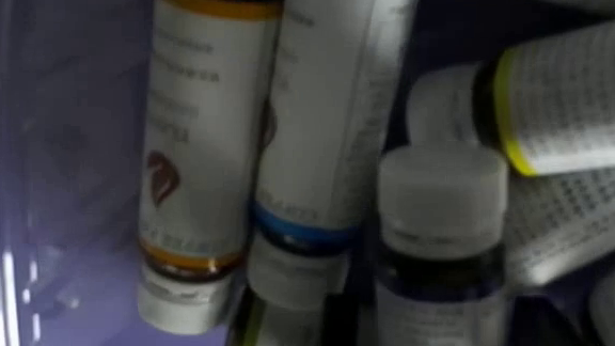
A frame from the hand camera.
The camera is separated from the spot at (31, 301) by 20.1 cm.
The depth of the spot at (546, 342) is 15.4 cm.
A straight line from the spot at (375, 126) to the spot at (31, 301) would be 10.9 cm long.
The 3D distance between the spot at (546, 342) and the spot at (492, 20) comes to 6.4 cm.
